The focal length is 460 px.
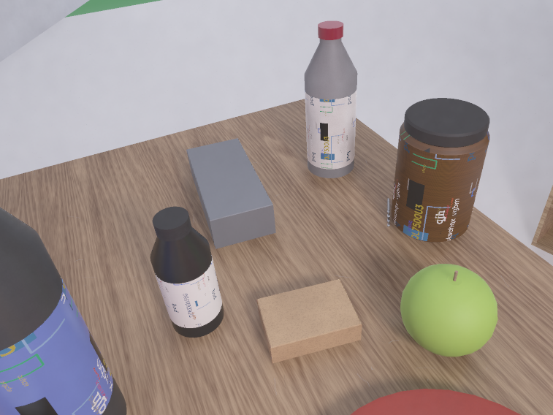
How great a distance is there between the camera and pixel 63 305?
29.3cm

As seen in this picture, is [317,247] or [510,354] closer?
[510,354]

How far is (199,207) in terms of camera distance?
60.0 cm

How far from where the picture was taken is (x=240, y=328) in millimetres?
445

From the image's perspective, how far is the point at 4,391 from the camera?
282mm

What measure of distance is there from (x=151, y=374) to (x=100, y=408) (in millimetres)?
74

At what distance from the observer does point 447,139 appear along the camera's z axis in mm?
434

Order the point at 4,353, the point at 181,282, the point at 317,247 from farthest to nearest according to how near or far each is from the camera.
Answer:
1. the point at 317,247
2. the point at 181,282
3. the point at 4,353

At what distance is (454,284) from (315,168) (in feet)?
0.973

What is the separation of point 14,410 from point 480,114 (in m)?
0.461

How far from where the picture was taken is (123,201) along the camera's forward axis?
0.624 metres

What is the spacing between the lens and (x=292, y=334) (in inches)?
16.01

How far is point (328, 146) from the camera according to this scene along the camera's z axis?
1.967ft

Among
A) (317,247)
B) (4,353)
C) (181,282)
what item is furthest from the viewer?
(317,247)

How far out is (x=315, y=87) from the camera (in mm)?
556

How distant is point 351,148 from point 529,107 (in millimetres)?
1966

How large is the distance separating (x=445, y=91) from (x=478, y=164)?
2120 mm

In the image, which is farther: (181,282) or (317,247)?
(317,247)

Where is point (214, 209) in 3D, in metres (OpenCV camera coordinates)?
(-0.070, 0.002, 0.524)

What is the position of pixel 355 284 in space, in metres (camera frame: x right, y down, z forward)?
(0.082, 0.080, 0.478)

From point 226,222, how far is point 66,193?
0.273 m

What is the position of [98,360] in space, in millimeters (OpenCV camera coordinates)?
(-130, 112, 339)
